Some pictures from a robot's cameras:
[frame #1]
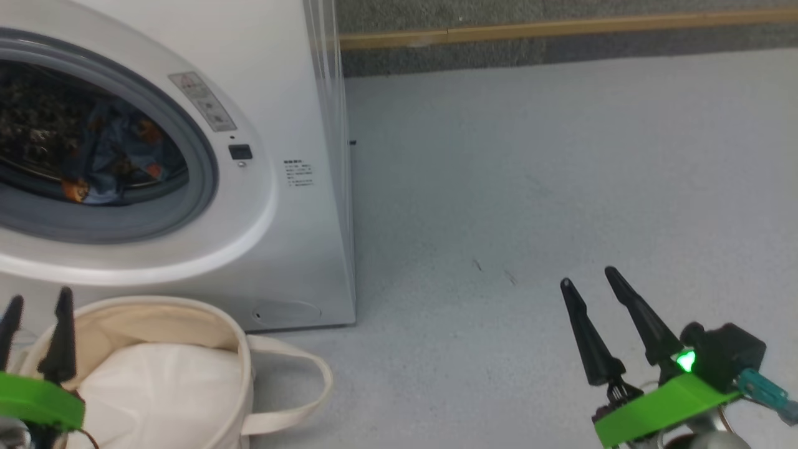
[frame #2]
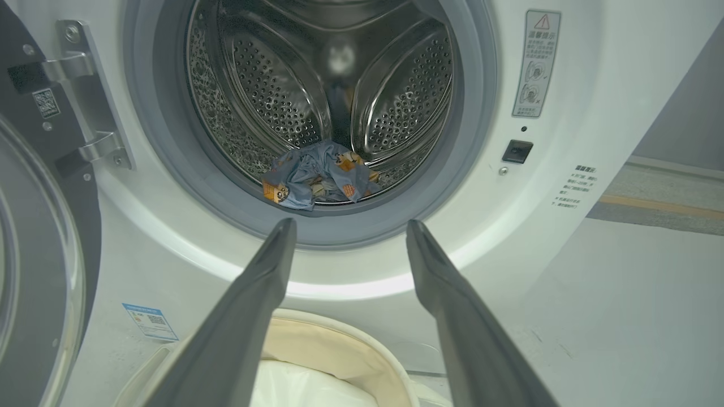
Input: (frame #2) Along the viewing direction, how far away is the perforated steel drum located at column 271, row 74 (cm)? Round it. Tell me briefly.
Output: Maybe 57 cm.
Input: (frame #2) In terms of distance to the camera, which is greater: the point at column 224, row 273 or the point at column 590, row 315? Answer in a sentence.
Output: It's the point at column 590, row 315.
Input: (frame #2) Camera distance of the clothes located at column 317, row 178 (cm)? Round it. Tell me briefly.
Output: Approximately 42 cm.
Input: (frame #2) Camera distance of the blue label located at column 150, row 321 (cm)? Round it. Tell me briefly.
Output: 45 cm.
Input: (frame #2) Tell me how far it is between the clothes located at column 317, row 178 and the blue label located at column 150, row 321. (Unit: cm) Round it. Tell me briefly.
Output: Looks like 38 cm.
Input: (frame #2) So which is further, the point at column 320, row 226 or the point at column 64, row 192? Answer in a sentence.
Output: That's the point at column 320, row 226.
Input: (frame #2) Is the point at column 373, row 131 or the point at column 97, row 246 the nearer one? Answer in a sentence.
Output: The nearer one is the point at column 97, row 246.
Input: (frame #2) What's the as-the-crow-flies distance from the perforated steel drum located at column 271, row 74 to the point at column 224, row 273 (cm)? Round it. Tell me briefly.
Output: 42 cm
